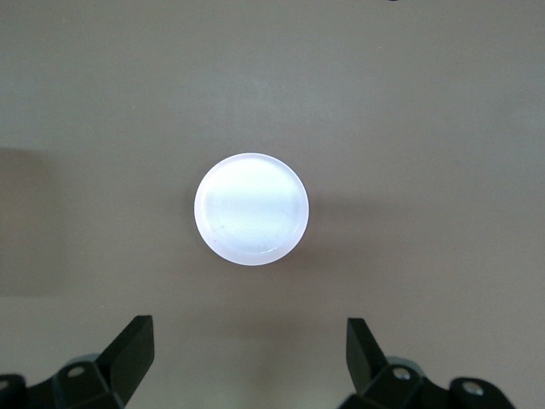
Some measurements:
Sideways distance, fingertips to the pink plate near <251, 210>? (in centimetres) 2.4 cm left
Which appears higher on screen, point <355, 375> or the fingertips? the fingertips
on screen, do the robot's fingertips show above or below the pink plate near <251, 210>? below
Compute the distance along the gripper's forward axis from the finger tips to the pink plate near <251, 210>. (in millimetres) 386 mm
